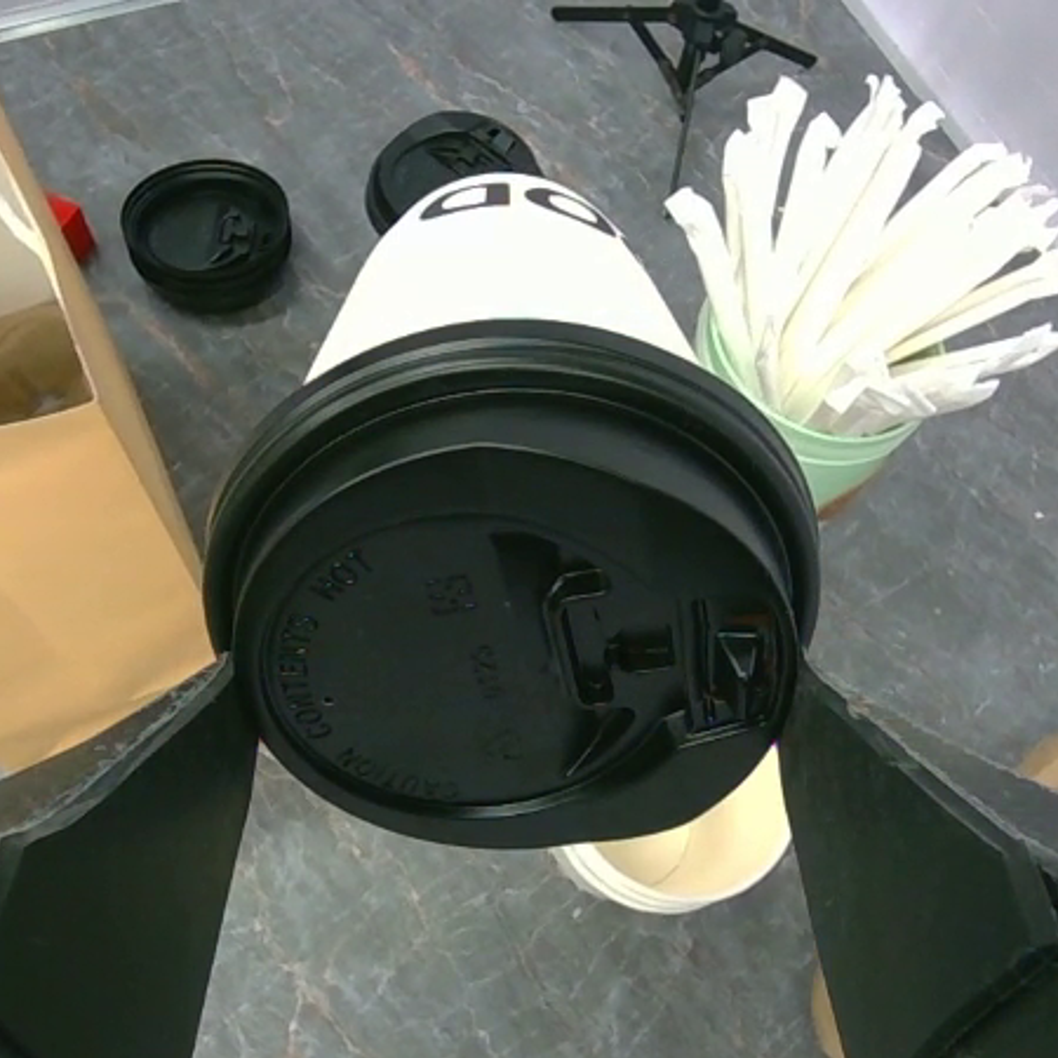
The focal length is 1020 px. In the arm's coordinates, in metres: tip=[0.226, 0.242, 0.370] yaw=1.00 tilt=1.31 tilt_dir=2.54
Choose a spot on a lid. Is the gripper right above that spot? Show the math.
Lid: at (513, 577)
Going straight down, the gripper lands at: (515, 682)
Offset right in the image ≈ -0.003 m
Offset up in the image ≈ 0.006 m
Image right, in the arm's axes = (cos(yaw), sin(yaw)) = (cos(1.00), sin(1.00)) = (0.540, 0.841)
Image up, in the arm's axes = (-sin(yaw), cos(yaw)) = (-0.841, 0.540)
Move = offset right · image right + offset up · image up = -0.003 · (0.540, 0.841) + 0.006 · (-0.841, 0.540) = (-0.007, 0.001) m
Target = tip + move = (0.226, 0.242) + (-0.007, 0.001) = (0.219, 0.243) m
Length of the move = √((-0.007)² + 0.001²) = 0.007 m
Lined up (within 0.02 m)? 0.007 < 0.02, so yes
